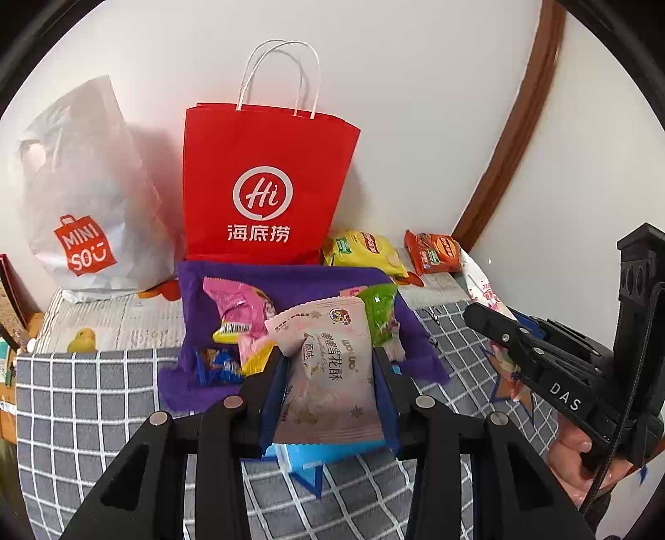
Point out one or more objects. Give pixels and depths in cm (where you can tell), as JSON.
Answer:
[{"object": "pale pink snack packet", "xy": [328, 369], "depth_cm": 10.3}, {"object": "green packet", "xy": [380, 307], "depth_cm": 32.4}, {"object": "red paper bag", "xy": [266, 182], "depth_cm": 32.0}, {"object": "white Miniso plastic bag", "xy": [87, 199]}, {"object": "purple cloth bin", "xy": [291, 278], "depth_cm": 41.7}]

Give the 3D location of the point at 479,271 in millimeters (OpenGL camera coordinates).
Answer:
(110, 12, -163)

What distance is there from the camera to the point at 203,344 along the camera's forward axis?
10.63 inches

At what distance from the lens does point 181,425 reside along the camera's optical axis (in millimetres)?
66

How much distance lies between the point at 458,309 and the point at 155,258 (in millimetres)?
574

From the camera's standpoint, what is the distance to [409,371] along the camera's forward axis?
0.328 m

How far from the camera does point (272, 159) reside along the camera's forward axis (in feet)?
0.976

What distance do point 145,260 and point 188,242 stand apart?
2.86 inches

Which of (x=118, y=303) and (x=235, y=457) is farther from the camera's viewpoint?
(x=118, y=303)

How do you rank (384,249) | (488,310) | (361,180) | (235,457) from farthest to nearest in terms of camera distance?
(384,249) > (361,180) > (488,310) > (235,457)

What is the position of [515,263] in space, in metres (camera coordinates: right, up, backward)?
(0.492, 0.065, -0.539)

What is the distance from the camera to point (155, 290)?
34.5 cm

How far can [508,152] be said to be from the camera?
469 mm

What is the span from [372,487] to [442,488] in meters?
0.246

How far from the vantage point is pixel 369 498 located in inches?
8.09

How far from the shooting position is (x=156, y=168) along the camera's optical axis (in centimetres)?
31.2

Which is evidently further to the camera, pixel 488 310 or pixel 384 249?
pixel 384 249

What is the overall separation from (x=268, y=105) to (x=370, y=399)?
41.2cm
